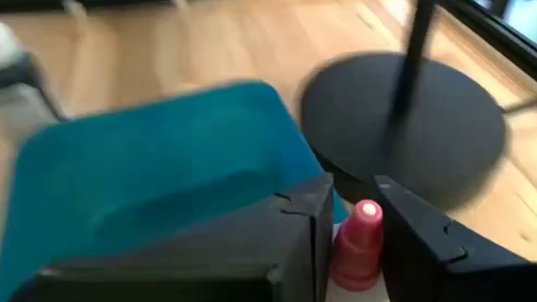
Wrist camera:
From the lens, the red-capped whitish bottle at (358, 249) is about 8.4 cm away.
